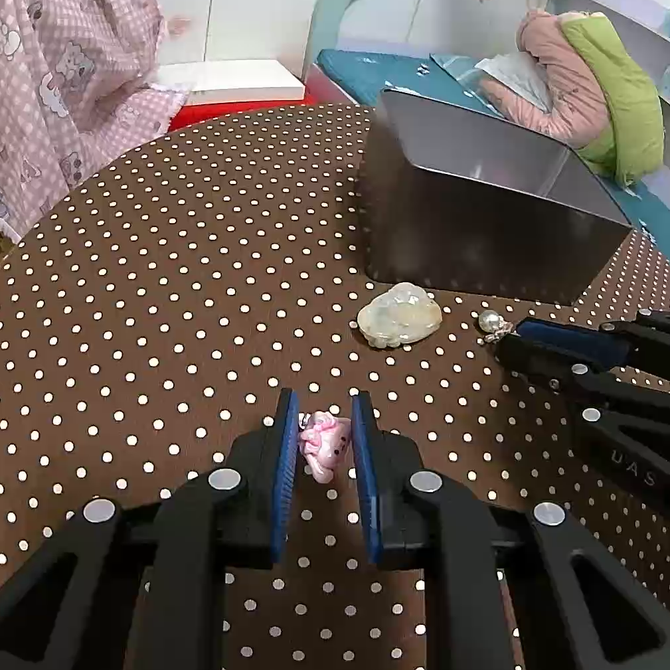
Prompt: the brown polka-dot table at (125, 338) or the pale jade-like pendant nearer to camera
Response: brown polka-dot table

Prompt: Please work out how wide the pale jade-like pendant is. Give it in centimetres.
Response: 2.7

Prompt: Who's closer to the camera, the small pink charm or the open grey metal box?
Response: small pink charm

